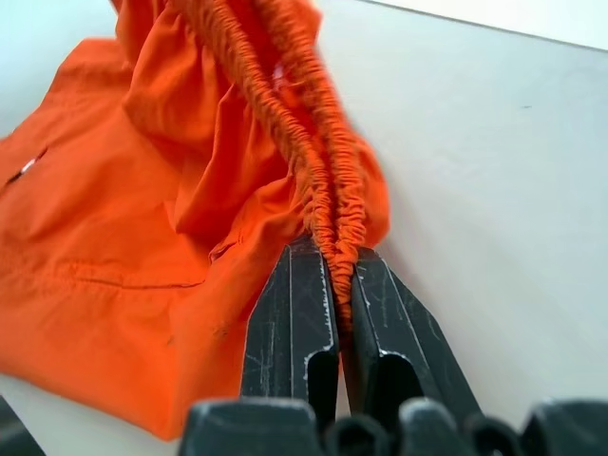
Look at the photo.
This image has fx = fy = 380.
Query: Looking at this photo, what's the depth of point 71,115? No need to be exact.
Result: 25 cm
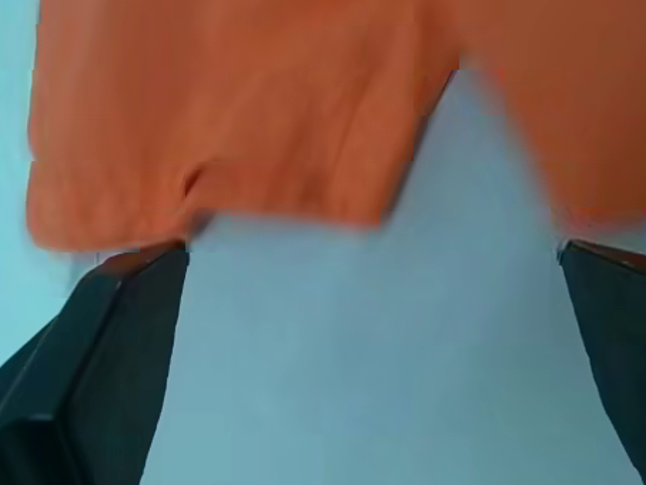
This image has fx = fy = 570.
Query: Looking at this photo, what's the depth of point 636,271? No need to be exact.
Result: 8 cm
